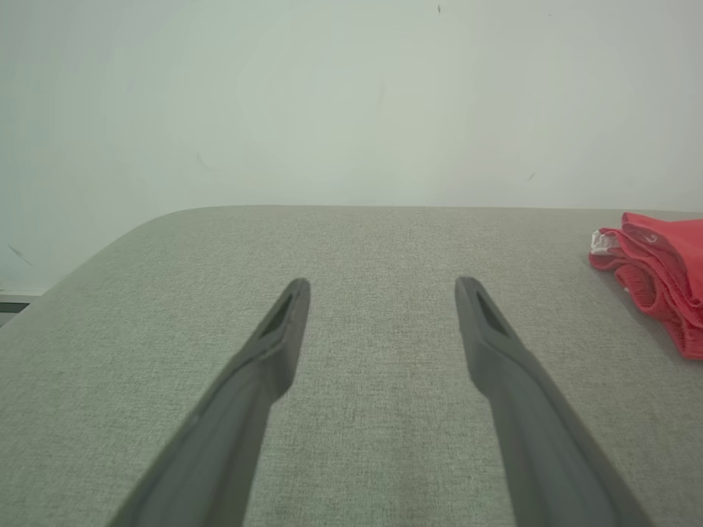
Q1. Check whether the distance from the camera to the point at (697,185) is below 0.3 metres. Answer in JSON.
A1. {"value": false}

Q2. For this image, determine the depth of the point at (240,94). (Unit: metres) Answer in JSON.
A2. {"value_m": 0.604}

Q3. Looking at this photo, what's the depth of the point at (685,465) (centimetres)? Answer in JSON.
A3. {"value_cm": 16.7}

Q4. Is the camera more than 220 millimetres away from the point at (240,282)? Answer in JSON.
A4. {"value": true}

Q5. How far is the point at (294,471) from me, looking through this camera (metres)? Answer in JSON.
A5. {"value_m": 0.185}

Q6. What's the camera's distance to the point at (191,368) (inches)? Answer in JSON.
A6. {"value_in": 9.7}

